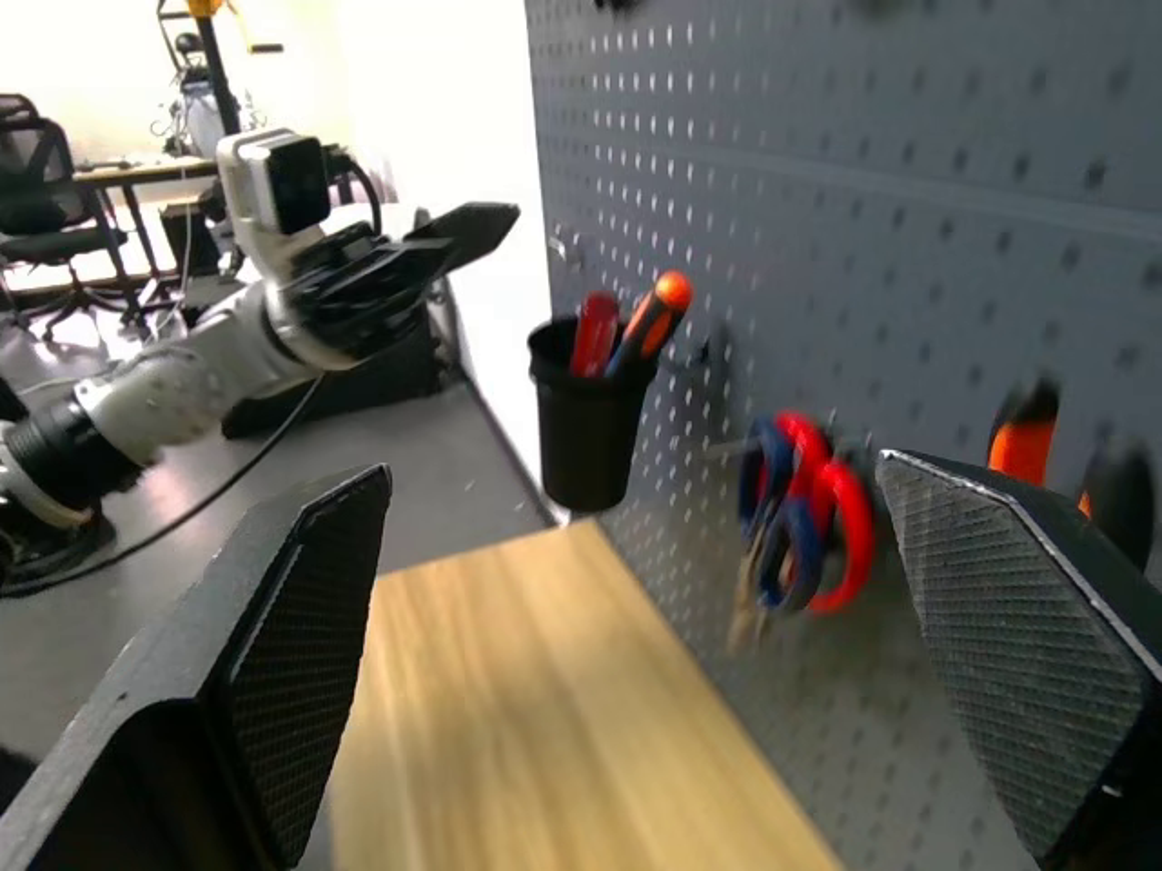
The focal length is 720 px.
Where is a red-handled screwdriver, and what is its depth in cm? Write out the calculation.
Position in the image: (659, 313)
Endpoints: (626, 363), (685, 276)
Span in the image = sqrt((685 - 626)^2 + (363 - 276)^2) = 105 px
Actual span: about 6.0 cm
Depth = focal length * actual span / span in the image = 720 * 6.0 / 105 = 41.1 cm
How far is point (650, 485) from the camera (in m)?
0.58
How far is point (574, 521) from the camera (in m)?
0.75
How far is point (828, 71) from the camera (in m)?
0.28
